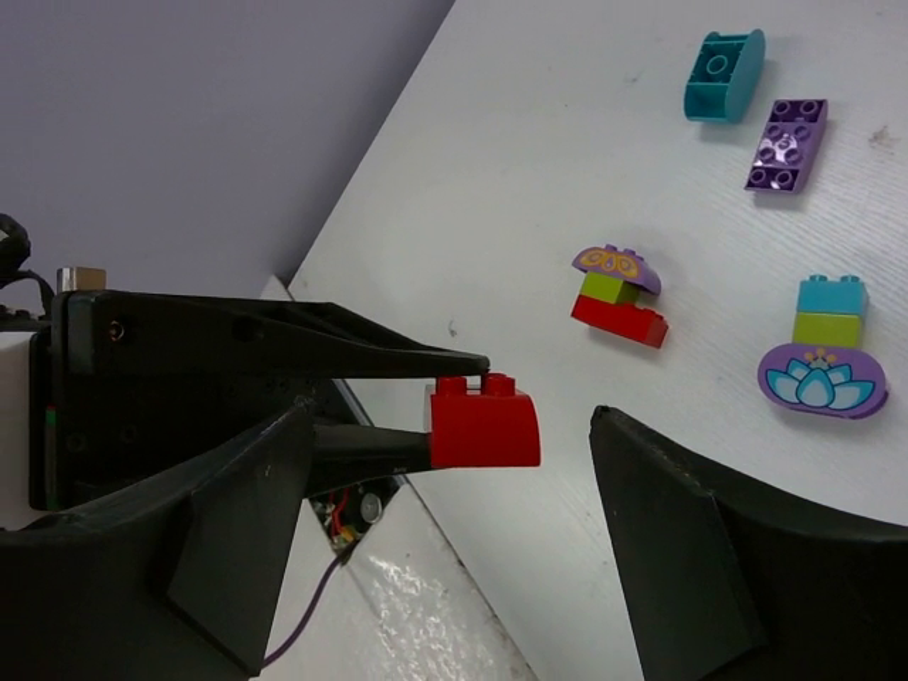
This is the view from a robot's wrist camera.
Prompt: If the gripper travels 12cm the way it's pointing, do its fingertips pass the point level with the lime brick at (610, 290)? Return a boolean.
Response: False

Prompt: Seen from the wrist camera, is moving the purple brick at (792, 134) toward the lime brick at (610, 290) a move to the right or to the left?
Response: left

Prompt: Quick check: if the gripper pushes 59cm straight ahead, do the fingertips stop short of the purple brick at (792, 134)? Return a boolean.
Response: False

